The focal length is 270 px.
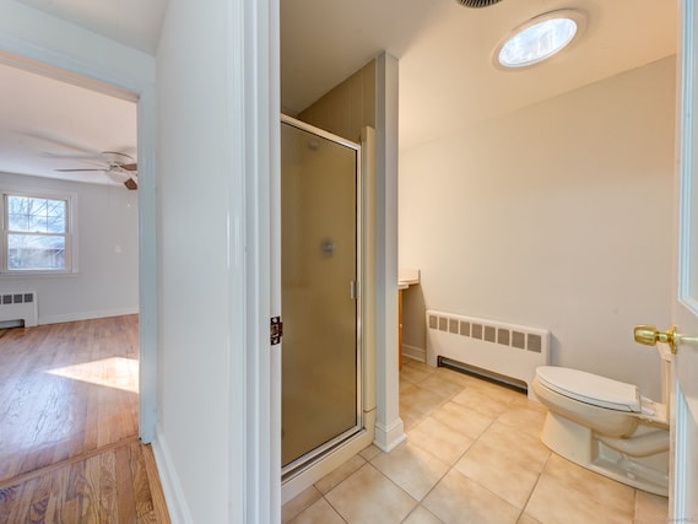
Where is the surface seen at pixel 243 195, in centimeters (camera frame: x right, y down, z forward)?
(-25, -15, 61)

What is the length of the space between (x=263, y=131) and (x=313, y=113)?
168cm

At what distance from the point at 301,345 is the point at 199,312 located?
60 centimetres

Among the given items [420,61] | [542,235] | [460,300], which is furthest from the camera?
[460,300]

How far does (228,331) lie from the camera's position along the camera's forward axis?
649 mm

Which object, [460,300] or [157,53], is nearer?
[157,53]

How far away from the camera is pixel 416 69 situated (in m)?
1.71

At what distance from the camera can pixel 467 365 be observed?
96.9 inches

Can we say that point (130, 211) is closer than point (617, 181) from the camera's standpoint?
No

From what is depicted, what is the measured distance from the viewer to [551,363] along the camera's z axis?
2.06 meters

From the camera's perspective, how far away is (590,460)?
1454 millimetres

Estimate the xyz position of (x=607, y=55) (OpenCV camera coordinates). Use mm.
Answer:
(1447, -1164, 1630)

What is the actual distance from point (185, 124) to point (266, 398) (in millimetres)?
993

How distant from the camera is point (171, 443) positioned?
1.18 meters

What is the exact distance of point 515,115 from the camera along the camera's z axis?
219cm

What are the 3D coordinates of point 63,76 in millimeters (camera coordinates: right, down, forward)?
(-1400, -902, 1222)

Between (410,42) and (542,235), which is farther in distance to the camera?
(542,235)

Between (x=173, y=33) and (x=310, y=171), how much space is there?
2.61 feet

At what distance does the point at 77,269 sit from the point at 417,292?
5.12m

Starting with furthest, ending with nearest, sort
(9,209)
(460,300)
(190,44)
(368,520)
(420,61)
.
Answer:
1. (9,209)
2. (460,300)
3. (420,61)
4. (368,520)
5. (190,44)

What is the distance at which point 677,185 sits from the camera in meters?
0.63

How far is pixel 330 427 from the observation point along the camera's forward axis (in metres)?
1.45

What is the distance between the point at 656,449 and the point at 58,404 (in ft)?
11.7
